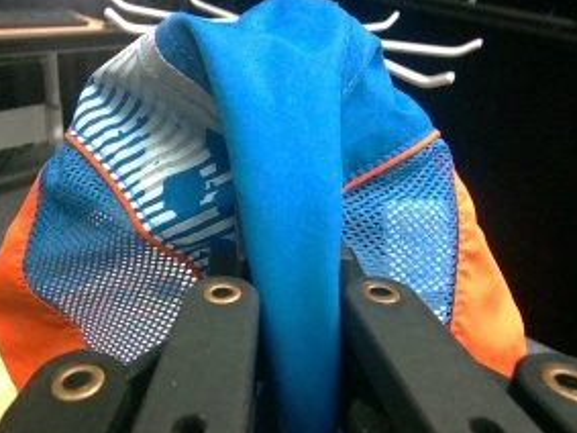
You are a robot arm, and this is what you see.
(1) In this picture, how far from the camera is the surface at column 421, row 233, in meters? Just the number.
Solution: 0.11
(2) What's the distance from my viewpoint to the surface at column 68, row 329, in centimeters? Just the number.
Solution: 10
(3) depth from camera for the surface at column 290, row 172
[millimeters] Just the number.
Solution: 86
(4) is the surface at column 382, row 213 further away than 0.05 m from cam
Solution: yes
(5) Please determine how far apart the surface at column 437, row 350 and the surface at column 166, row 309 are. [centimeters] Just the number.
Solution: 6
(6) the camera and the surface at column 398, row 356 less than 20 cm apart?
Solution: yes
